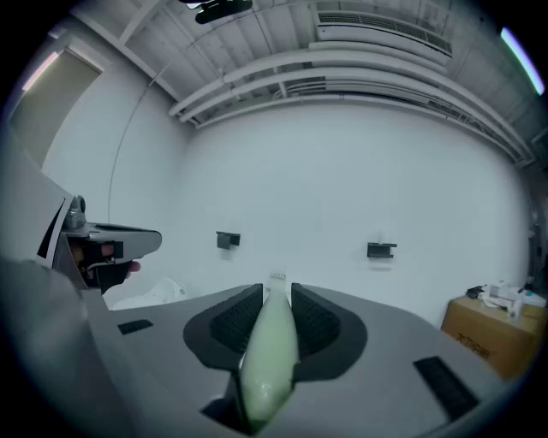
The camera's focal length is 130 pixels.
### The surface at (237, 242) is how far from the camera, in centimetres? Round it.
101 centimetres.

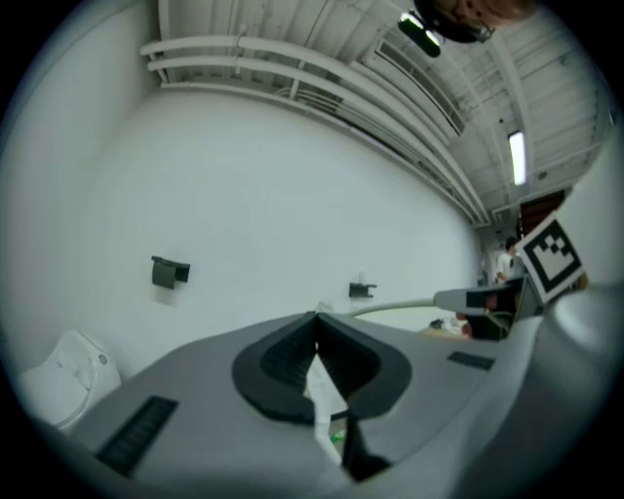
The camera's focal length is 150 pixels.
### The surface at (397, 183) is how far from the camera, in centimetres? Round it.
140 centimetres.

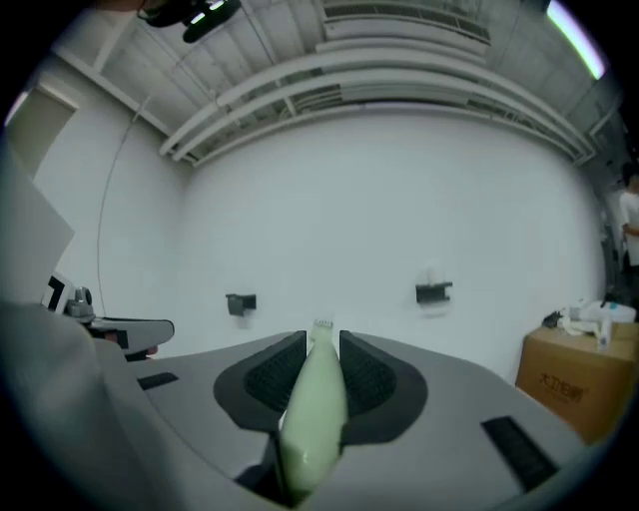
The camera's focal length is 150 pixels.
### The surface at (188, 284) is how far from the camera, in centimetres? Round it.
108 centimetres.

